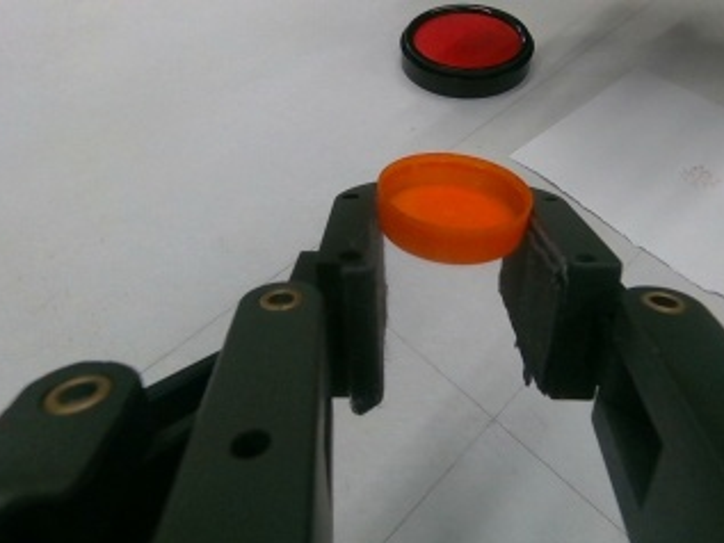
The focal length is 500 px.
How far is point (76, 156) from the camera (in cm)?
22.3
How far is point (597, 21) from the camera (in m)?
0.291
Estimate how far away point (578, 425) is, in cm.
15.2
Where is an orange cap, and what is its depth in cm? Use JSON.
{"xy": [483, 190], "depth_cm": 11.5}
